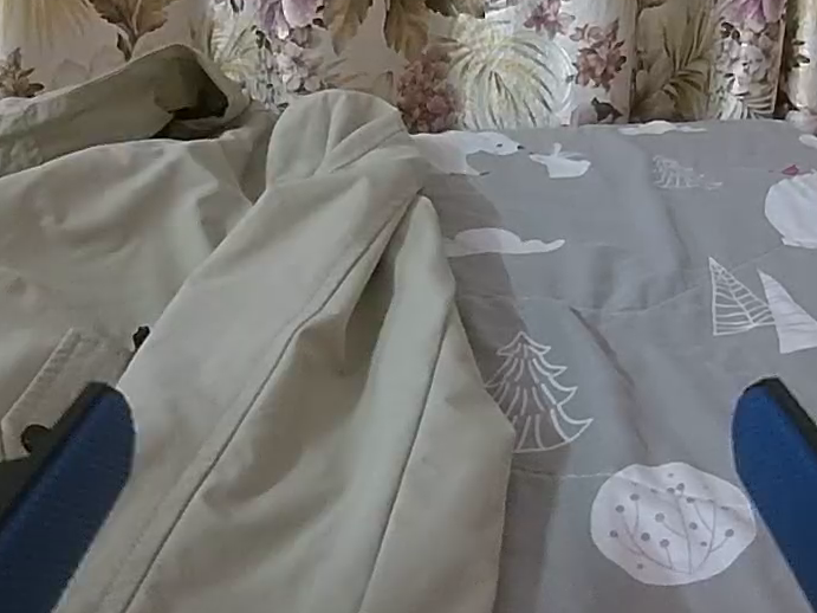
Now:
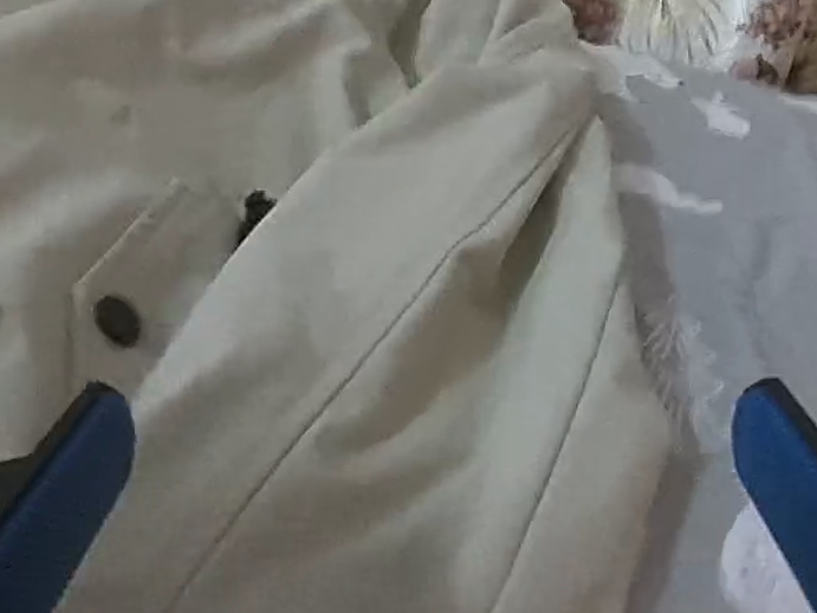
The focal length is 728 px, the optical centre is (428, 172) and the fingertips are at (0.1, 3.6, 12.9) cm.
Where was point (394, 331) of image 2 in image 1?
[255, 406]
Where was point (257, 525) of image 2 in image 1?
[168, 568]
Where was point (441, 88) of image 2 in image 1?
[274, 204]
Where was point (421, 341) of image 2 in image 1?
[281, 409]
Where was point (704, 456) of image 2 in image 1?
[565, 447]
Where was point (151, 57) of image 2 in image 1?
[33, 234]
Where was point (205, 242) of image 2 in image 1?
[104, 374]
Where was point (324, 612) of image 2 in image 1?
out of view
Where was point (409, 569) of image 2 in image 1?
[301, 583]
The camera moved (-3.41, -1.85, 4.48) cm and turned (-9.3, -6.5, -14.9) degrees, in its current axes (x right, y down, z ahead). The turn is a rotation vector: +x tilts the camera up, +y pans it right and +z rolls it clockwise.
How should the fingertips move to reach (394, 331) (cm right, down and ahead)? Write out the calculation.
Match in image 1: (255, 406)
Lens distortion: too large to triangulate
Estimated depth ≈ 19.5 cm
Right of the camera = (x - centre x) × depth / focal length = (394 - 428) × 19.5 / 728 = -0.9 cm
Down from the camera = (y - centre y) × depth / focal length = (331 - 172) × 19.5 / 728 = 4.3 cm
From the fingertips = (right, down, depth) - fingertips = (-0.9, 4.3, 19.5) - (0.1, 3.6, 12.9) = (-1.0, 0.7, 6.6) cm
Would closing now pinch that exact spot? no
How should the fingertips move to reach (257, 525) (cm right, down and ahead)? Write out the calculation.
Match in image 1: (168, 568)
Lens distortion: too large to triangulate
Estimated depth ≈ 14.5 cm
Right of the camera ≈ -3.8 cm
Down from the camera ≈ 7.8 cm
From the fingertips = (right, down, depth) - fingertips = (-3.8, 7.8, 14.5) - (0.1, 3.6, 12.9) = (-3.9, 4.2, 1.6) cm
Would closing now pinch that exact spot? no
